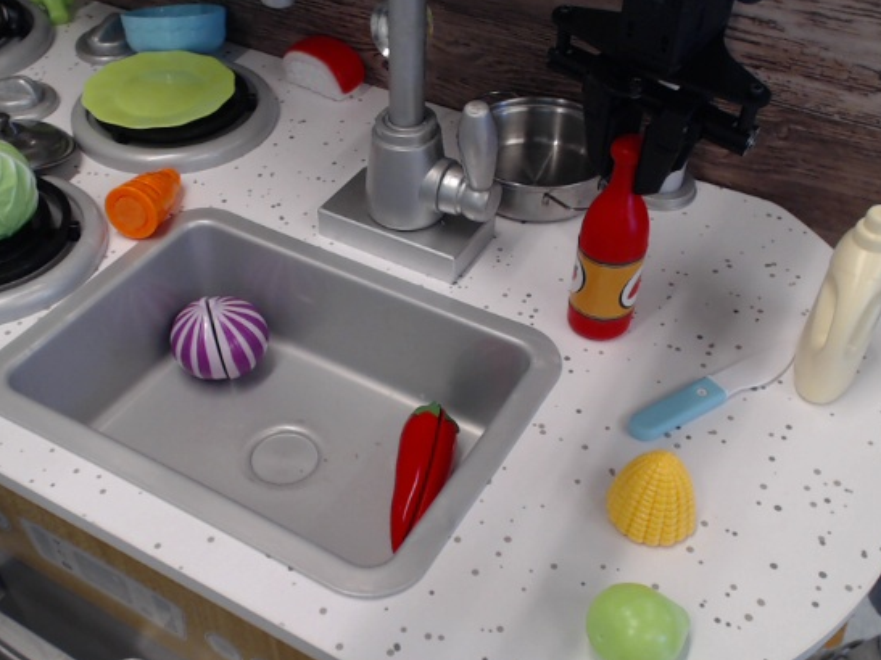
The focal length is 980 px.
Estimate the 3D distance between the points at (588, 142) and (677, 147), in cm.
4.7
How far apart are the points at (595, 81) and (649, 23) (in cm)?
4.1
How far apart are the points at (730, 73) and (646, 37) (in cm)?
3.8
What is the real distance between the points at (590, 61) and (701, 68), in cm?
5.3
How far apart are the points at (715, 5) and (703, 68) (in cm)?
2.4
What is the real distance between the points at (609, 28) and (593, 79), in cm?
2.2
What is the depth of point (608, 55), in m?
0.43
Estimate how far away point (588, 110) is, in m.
0.44
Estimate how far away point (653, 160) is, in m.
0.43
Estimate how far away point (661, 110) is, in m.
0.42
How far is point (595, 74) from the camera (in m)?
0.43
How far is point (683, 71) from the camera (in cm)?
40.2
